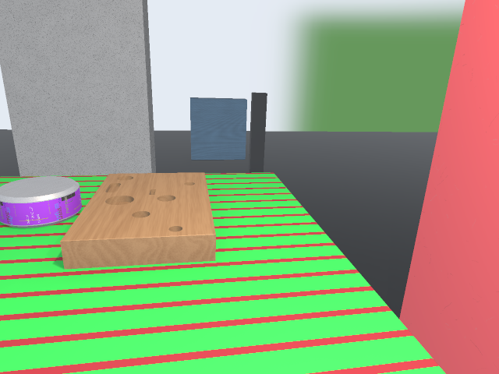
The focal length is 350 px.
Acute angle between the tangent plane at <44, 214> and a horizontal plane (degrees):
90
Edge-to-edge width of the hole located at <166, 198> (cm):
2.1
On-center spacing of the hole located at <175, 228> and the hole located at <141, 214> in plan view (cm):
5.1
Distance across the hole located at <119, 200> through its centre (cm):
3.0
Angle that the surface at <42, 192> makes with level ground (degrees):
1
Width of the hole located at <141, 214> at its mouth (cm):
1.7
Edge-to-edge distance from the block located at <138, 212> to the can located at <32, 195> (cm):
2.0
